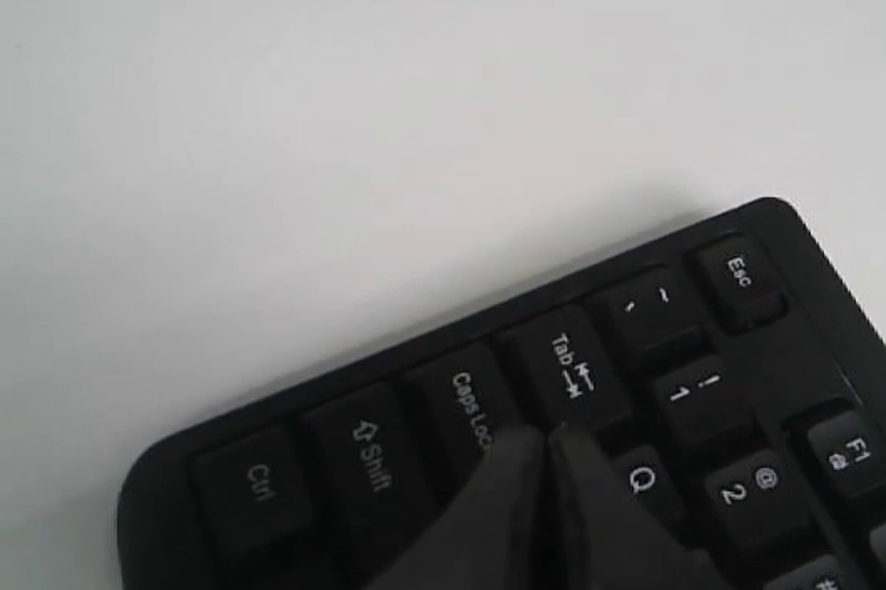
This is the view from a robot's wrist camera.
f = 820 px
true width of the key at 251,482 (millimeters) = 17
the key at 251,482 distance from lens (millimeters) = 141
